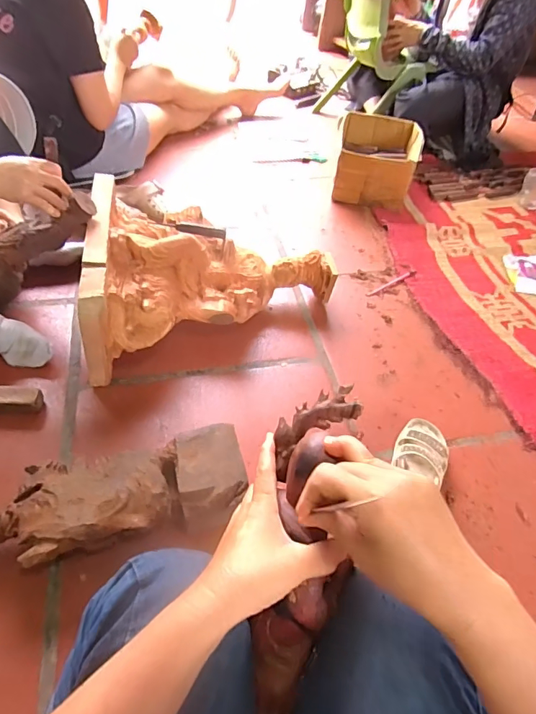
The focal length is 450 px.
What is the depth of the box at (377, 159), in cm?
145.2
